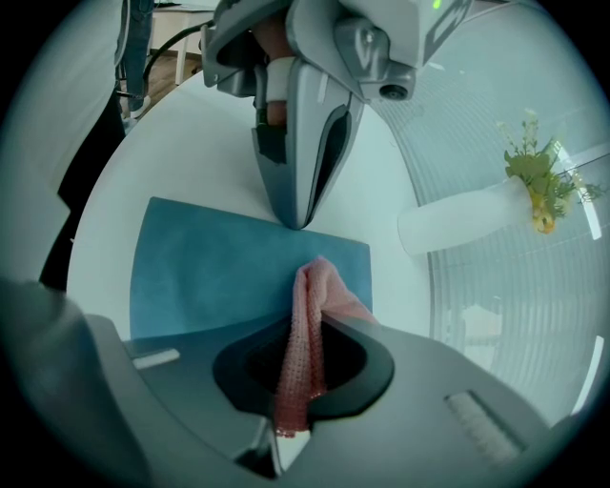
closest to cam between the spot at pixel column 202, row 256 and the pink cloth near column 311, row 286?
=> the spot at pixel column 202, row 256
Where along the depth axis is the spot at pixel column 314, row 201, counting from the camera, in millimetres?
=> around 116 millimetres
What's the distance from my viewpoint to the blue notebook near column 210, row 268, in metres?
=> around 0.084 metres
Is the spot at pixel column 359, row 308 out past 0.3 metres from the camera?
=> no
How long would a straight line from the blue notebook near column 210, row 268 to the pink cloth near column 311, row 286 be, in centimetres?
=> around 7.6 centimetres
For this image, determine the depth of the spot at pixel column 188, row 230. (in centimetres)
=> around 8.0 centimetres
